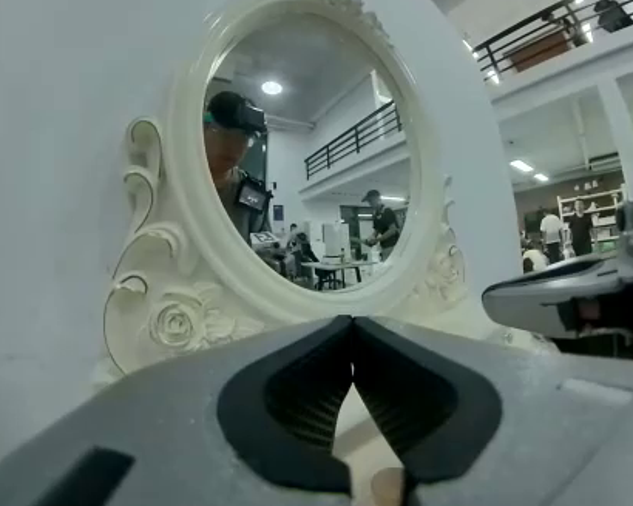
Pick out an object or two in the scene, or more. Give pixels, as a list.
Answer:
- pot (385, 491)

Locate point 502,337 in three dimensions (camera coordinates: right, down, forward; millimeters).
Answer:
(366, 190, 385)

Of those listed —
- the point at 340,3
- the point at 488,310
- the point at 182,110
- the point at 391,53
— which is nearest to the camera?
the point at 488,310

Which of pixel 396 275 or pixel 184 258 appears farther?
pixel 396 275

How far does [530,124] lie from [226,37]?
4032 mm

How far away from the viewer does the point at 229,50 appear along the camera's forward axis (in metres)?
0.272

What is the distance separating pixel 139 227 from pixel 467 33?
5298 mm

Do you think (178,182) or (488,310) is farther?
(178,182)

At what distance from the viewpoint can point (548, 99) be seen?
58.83 inches

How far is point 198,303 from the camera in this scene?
260 millimetres

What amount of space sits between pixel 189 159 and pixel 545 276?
36.8cm

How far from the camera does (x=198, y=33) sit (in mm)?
234

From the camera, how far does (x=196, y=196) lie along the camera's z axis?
25.1 centimetres

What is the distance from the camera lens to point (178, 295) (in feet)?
0.816

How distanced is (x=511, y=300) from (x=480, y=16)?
16.981 feet

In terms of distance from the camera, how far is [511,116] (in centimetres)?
203.6

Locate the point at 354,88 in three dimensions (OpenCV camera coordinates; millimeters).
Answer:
(75, -358, 422)

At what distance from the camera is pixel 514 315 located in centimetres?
12.4
